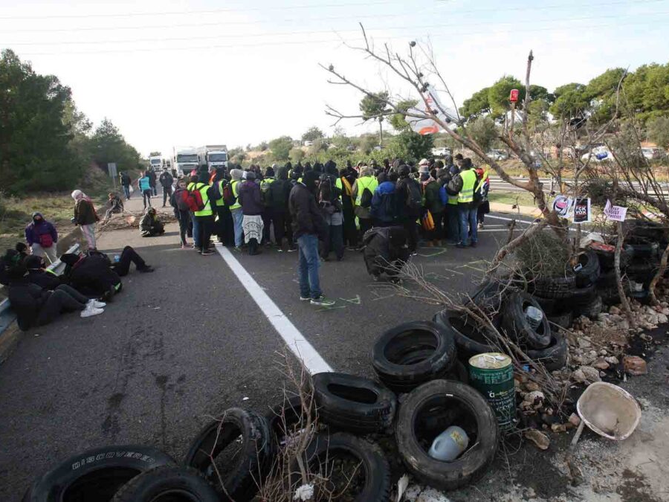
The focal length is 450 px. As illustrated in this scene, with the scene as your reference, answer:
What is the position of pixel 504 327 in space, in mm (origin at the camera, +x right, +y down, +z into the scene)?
(1797, 808, 4600)

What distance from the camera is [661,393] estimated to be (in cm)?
371

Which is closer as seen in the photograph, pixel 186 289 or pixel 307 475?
pixel 307 475

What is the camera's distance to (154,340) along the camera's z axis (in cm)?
560

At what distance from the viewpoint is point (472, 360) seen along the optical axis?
3.51m

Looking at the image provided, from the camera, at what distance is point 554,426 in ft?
11.1

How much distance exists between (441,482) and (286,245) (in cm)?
849

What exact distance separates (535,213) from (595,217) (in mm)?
8723

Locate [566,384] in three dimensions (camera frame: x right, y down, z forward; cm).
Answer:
(194, 111, 360)

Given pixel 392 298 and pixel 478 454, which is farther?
pixel 392 298

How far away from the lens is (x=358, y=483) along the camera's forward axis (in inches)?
116

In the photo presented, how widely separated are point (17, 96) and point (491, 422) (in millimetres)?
33514

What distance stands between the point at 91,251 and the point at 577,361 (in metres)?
7.77

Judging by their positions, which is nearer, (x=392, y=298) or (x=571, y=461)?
(x=571, y=461)

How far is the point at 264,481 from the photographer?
2978mm

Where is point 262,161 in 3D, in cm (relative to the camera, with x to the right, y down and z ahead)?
(-1141, -1458, 7400)

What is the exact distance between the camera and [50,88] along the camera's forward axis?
102 ft

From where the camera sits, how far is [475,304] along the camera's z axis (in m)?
4.61

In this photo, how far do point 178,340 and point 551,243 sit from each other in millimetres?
4939

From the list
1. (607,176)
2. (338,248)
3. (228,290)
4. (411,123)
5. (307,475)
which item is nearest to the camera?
(307,475)

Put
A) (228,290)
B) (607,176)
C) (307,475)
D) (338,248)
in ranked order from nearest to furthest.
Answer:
(307,475) < (607,176) < (228,290) < (338,248)

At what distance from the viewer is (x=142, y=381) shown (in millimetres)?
4572

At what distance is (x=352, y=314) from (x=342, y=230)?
12.6ft
